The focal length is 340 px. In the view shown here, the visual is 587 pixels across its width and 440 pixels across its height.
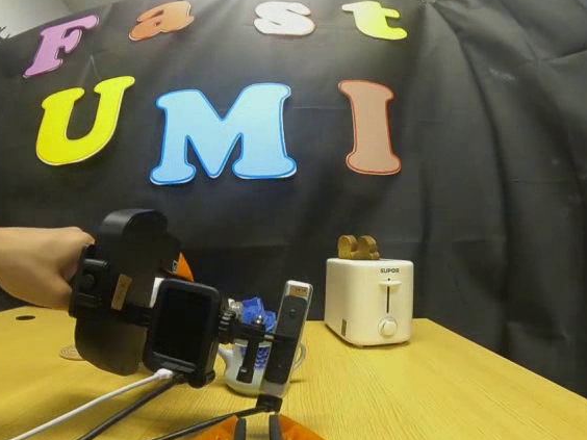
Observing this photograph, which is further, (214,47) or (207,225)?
(214,47)

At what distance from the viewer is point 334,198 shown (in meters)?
0.793

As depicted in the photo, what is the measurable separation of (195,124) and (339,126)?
36.0 cm

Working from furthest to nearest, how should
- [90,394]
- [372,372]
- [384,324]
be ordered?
[384,324] → [372,372] → [90,394]

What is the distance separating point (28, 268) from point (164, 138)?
0.662 m

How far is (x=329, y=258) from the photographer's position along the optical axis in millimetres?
773

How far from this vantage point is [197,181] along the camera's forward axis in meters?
0.766

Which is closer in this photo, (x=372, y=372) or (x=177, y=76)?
(x=372, y=372)

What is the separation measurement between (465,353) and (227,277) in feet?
1.775

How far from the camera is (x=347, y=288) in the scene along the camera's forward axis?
0.572m

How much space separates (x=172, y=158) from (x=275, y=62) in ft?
1.361

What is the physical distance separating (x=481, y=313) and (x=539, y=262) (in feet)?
0.677

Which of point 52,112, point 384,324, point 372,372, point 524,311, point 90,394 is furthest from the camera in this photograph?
point 52,112

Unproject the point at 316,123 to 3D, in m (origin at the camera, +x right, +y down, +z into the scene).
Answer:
(0.063, -0.280, 0.814)

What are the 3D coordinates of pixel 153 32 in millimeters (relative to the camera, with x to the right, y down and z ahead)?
(-402, -700, 831)

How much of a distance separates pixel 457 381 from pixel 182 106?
2.875ft

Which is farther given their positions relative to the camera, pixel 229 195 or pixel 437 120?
pixel 437 120

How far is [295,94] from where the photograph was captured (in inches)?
32.36

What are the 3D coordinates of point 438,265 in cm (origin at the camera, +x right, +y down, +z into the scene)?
(37.3, 11.8, 78.7)

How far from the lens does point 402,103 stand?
2.794ft

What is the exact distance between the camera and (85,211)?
729mm

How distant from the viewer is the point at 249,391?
0.317m

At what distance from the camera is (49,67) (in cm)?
77.6
